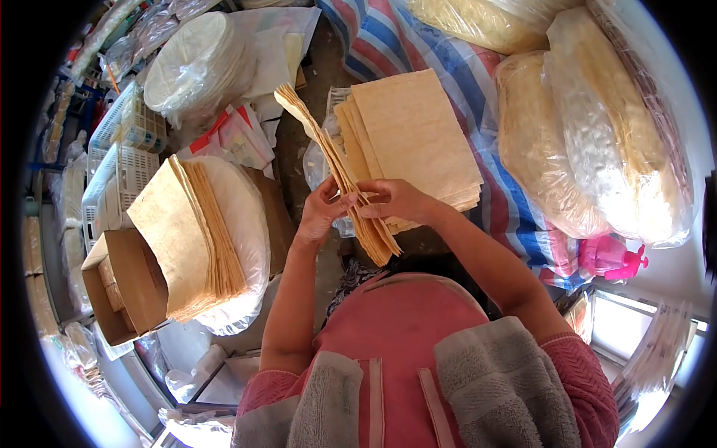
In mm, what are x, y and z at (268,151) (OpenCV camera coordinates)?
(-517, -381, 1022)

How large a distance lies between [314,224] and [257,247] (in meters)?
0.32

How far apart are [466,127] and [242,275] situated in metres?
0.89

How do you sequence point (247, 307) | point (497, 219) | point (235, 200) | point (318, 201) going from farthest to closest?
point (497, 219), point (247, 307), point (235, 200), point (318, 201)

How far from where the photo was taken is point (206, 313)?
0.60 meters

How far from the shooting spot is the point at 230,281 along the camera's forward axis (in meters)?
0.53

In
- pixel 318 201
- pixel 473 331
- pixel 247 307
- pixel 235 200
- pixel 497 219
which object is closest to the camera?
pixel 473 331

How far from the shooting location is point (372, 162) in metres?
0.65

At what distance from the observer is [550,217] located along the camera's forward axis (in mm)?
541

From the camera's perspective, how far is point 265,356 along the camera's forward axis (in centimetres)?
28.7

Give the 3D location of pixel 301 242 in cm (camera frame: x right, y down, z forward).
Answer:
(-11.5, 2.5, 36.4)

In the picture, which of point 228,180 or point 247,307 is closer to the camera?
point 228,180

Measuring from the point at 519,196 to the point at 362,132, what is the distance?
559mm

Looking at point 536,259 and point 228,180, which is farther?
point 536,259

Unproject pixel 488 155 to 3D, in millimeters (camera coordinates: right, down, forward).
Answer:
(403, -250, 694)

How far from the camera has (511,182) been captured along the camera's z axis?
662 mm

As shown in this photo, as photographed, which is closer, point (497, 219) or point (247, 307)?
point (247, 307)

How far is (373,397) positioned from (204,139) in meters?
1.36

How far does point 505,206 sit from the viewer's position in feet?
2.60

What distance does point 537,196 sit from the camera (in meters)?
0.52

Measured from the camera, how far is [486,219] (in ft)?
2.93

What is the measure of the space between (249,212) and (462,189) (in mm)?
616

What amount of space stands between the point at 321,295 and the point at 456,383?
55.69 inches
